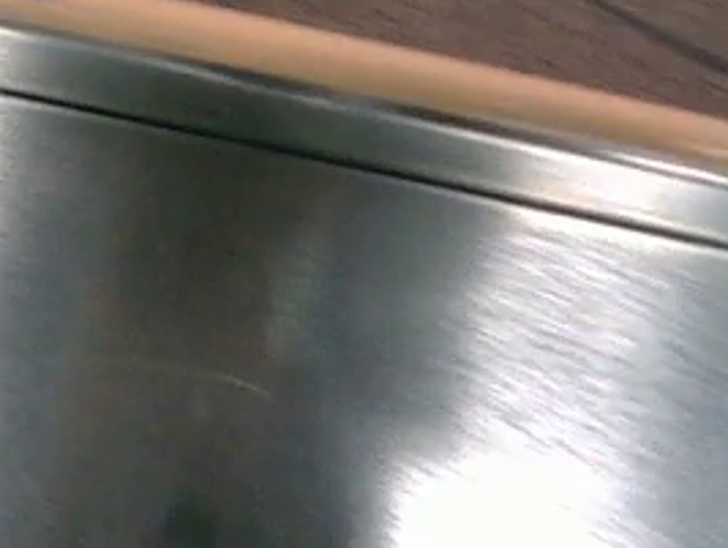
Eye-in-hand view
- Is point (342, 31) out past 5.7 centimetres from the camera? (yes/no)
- yes
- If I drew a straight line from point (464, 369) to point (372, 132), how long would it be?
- approximately 2.6 centimetres
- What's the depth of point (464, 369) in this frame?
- approximately 10.9 centimetres
